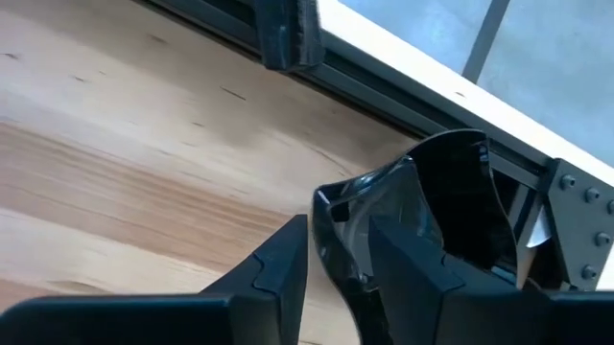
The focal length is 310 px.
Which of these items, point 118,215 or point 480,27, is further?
point 480,27

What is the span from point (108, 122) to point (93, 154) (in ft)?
0.050

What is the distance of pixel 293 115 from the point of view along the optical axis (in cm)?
15.2

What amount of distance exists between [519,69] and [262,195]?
1273 mm

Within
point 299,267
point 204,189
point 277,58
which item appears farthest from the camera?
point 204,189

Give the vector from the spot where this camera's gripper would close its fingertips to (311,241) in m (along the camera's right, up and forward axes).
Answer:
(-0.011, -0.017, 0.051)

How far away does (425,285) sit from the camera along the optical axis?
0.213 feet

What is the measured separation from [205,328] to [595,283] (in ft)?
0.792

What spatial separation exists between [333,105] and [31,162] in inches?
5.21

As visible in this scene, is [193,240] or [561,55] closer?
[193,240]

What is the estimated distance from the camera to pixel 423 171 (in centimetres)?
14.7

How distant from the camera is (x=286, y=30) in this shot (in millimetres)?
118

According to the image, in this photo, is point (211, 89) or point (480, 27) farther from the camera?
point (480, 27)

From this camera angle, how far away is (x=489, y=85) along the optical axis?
107.3cm

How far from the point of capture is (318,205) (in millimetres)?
129

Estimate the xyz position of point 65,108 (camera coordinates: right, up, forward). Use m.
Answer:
(-0.102, 0.026, 0.126)

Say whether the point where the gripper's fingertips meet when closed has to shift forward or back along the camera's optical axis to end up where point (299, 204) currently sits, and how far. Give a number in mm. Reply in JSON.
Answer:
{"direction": "forward", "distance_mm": 48}

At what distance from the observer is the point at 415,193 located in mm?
147

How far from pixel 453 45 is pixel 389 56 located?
41.25 inches

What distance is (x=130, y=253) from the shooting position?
137 mm

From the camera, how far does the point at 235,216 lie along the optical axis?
148 millimetres

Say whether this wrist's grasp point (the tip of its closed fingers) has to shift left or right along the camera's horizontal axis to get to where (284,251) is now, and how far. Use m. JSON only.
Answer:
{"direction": "left", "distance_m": 0.017}

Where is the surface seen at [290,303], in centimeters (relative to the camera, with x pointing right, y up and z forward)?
(-0.5, -2.9, 6.9)

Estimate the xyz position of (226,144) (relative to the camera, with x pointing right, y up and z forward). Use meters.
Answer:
(-0.040, 0.013, 0.145)

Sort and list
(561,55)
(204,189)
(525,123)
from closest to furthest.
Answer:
(204,189) → (525,123) → (561,55)

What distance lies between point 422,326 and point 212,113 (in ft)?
0.391

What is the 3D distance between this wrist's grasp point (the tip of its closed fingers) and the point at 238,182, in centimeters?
6.1
